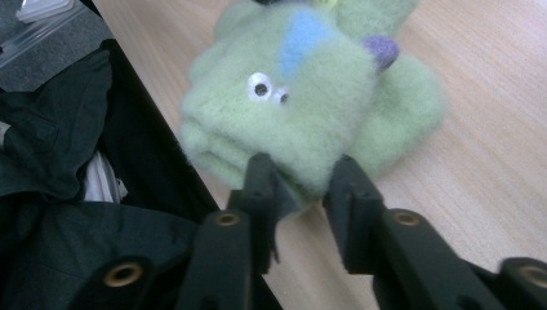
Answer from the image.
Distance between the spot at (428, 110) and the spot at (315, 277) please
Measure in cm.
~8.5 centimetres
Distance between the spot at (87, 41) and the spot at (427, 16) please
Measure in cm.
~114.5 centimetres
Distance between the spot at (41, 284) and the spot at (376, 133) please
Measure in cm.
~23.9 centimetres
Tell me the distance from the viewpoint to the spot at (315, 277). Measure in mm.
~116 millimetres
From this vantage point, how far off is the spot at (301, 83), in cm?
~10.9 centimetres
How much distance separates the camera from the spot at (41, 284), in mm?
~194 millimetres
